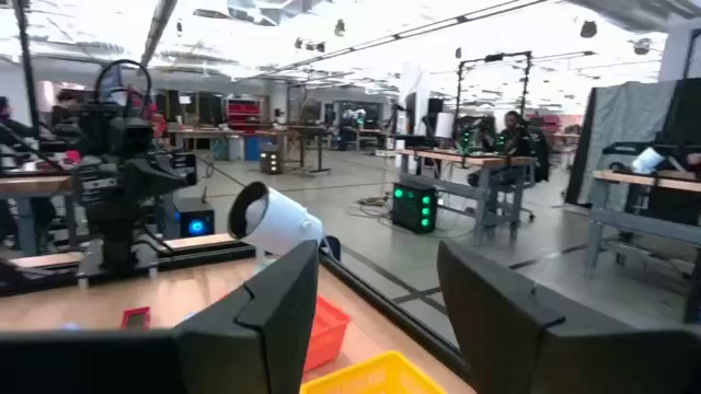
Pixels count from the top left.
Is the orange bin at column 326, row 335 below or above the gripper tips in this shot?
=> below
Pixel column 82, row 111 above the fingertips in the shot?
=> yes
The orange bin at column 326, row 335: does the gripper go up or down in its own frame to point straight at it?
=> down
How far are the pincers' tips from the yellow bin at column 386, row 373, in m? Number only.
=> 0.302
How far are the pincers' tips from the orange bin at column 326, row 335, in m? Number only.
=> 0.348
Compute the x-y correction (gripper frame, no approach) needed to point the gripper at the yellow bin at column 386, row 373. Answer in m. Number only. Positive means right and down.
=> 0.027, 0.242
